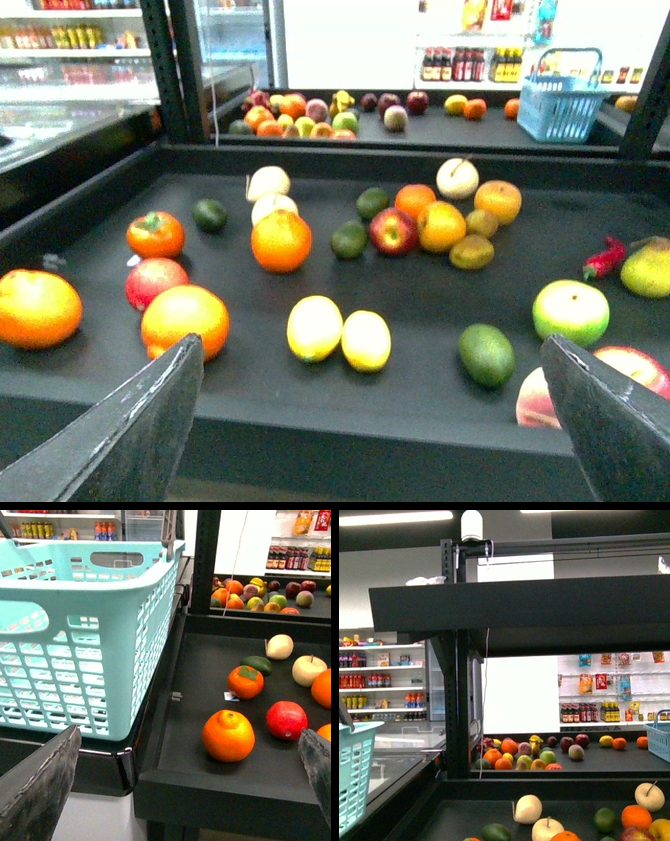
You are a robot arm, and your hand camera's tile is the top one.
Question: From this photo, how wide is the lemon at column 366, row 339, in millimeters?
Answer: roughly 59 mm

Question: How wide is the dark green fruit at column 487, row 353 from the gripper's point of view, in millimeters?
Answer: roughly 57 mm

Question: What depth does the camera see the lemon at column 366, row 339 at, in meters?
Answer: roughly 0.478 m

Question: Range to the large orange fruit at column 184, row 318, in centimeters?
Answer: roughly 45.9 cm

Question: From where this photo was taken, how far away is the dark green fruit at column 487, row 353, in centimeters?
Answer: roughly 45.8 cm

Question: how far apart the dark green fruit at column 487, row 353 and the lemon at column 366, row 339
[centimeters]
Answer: roughly 13.4 cm

